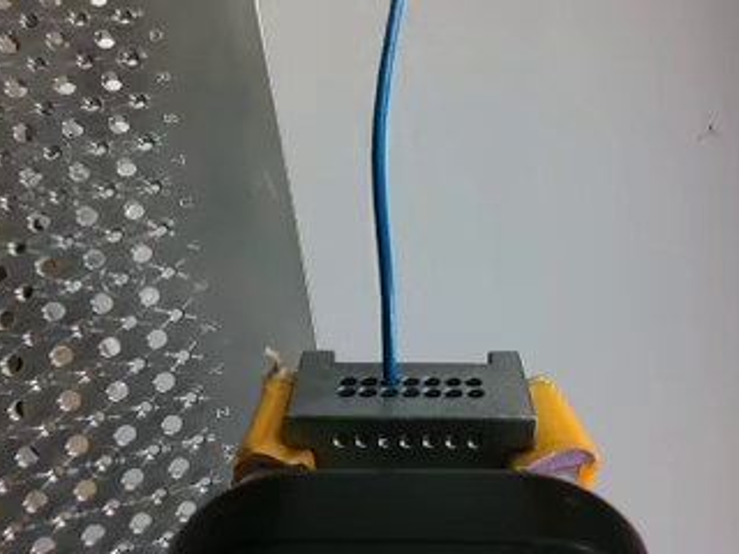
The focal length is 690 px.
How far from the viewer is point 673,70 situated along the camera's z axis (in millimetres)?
1178

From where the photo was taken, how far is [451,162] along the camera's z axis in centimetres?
105.3

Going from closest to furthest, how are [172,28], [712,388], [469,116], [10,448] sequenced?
[10,448], [172,28], [469,116], [712,388]

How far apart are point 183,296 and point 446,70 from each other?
0.827 m

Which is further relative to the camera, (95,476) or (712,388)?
(712,388)

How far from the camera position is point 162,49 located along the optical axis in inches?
13.25

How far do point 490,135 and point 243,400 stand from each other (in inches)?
32.75

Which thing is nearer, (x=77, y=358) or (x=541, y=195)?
(x=77, y=358)

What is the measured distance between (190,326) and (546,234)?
33.18 inches

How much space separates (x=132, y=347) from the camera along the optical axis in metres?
0.321

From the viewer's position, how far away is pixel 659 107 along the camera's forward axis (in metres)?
1.165

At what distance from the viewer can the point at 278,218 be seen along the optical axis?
34.3 centimetres

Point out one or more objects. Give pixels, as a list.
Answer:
- connector (407, 400)

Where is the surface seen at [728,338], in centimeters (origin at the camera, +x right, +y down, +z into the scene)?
(61.3, 10.4, 116.3)

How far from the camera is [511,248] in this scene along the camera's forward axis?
106.6 centimetres

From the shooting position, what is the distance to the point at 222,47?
1.128 ft

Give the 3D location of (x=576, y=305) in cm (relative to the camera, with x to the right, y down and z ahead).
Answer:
(32.8, 4.6, 108.7)

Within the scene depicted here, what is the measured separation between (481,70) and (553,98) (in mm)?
129
